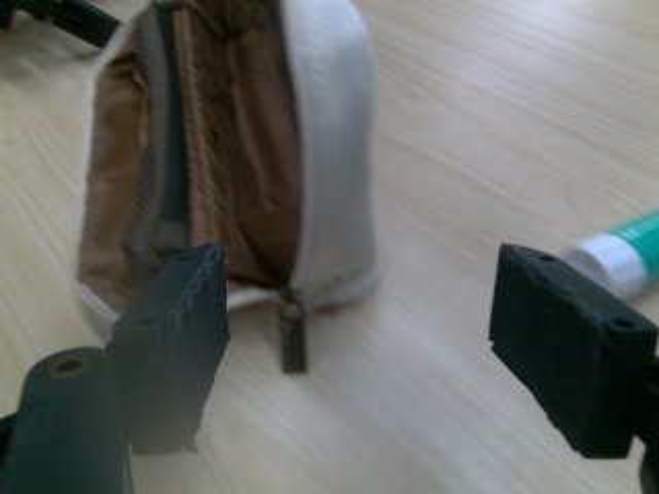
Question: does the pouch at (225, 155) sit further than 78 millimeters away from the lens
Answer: Yep.

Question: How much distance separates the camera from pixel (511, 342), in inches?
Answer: 3.7 inches, roughly.

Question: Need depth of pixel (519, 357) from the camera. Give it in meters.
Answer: Roughly 0.092 meters from the viewpoint.

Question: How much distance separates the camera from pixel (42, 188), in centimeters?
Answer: 24.0 centimeters.

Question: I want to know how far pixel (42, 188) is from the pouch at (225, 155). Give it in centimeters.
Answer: Roughly 13.4 centimeters in a straight line.

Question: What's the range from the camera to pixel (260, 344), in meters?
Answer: It's 0.178 meters away.

